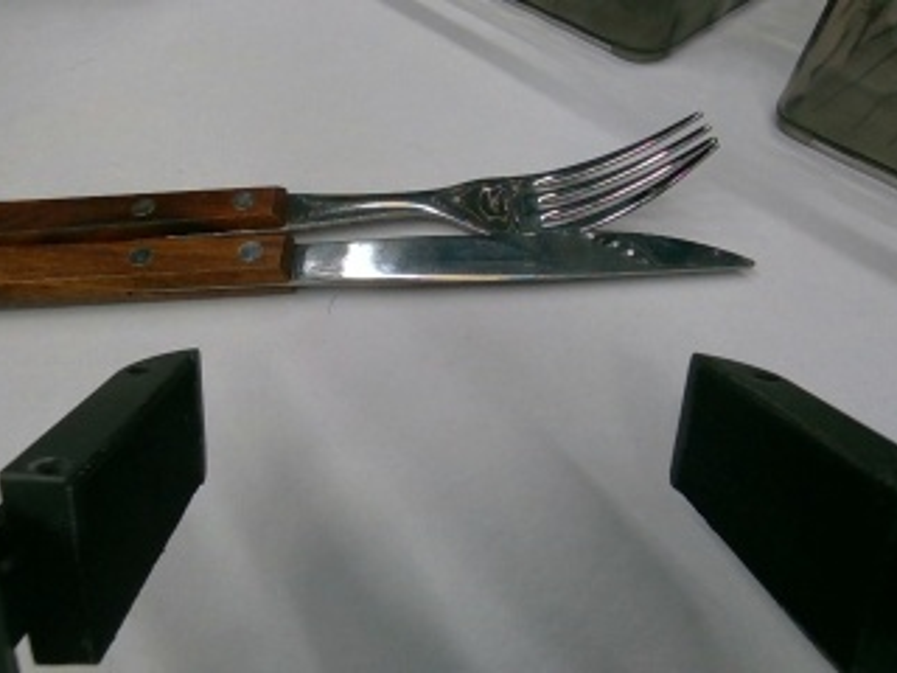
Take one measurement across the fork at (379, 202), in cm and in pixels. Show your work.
True span ≈ 15.9 cm
Edges: (49, 243), (698, 164)
Span in pixels = sqrt((698 - 49)^2 + (243 - 164)^2) = 654 px
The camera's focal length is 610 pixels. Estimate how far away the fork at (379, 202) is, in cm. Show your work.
Distance from the camera = focal length * true span / span in pixels = 610 * 15.9 / 654 = 14.8 cm
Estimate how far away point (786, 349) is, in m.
0.13
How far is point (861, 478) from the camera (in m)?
0.06
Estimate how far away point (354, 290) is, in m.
0.15
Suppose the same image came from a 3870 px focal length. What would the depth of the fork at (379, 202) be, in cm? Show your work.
Distance from the camera = focal length * true span / span in pixels = 3870 * 15.9 / 654 = 94.1 cm
